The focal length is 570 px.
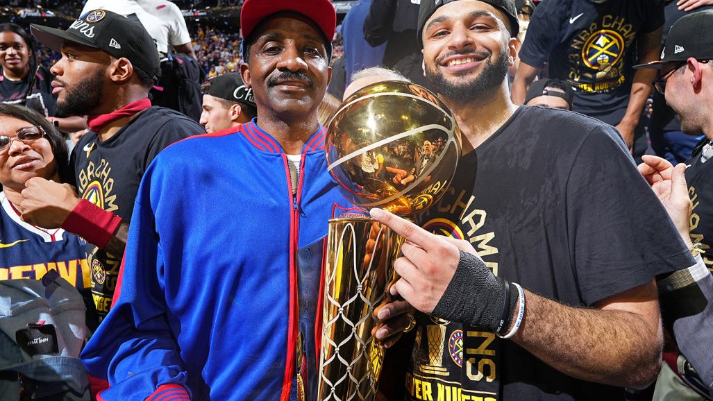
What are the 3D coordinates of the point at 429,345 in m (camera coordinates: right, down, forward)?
(0.19, 0.37, 1.46)

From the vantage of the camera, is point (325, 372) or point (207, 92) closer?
point (325, 372)

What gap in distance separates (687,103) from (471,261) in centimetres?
206

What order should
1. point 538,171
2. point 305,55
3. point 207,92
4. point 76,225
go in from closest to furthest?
point 538,171 → point 305,55 → point 76,225 → point 207,92

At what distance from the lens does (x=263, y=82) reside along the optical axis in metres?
1.82

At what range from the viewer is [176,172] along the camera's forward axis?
1.64 metres

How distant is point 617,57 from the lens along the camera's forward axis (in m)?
3.91

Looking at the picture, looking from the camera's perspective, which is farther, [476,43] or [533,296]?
[476,43]

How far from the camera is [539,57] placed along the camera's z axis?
4.18 m

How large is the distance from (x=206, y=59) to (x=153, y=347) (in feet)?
96.4

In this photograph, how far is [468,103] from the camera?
5.05 ft

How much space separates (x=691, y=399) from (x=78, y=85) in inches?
127

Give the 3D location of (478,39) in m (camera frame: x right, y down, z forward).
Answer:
(0.33, -0.43, 1.51)

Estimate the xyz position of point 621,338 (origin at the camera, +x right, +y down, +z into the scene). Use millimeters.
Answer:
(613, 319, 1294)

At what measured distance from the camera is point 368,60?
4.20 metres

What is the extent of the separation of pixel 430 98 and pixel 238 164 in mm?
742

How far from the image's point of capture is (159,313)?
1.63m

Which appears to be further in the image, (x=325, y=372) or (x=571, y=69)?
(x=571, y=69)

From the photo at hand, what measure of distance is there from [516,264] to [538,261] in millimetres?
54

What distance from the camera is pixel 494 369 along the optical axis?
1419 millimetres

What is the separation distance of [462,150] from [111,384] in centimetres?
114

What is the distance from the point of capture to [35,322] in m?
2.54

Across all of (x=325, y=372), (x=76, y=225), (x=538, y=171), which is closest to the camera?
(x=325, y=372)
